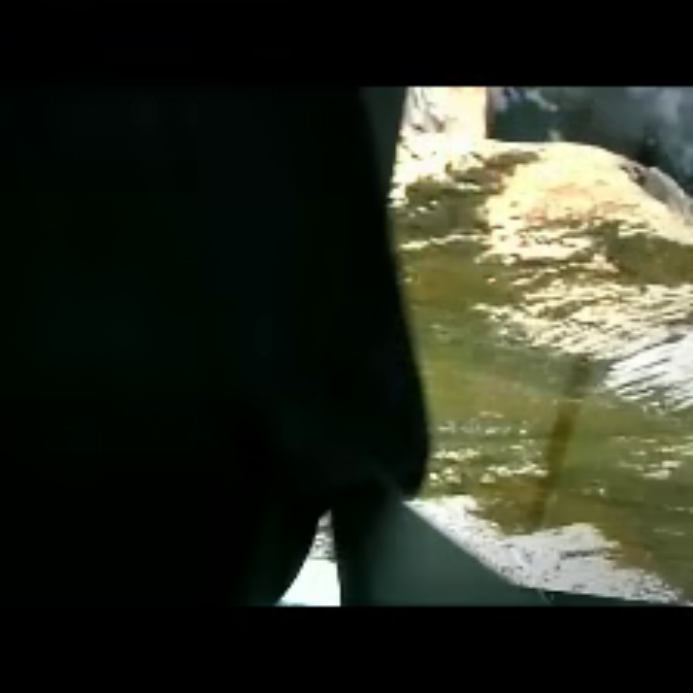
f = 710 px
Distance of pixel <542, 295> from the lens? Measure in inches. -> 12.6 inches.
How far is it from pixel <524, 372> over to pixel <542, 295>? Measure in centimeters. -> 3.7 centimeters.
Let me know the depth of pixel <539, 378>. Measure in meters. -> 0.334 meters.
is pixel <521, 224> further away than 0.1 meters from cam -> Yes.
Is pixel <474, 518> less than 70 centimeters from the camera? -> Yes.
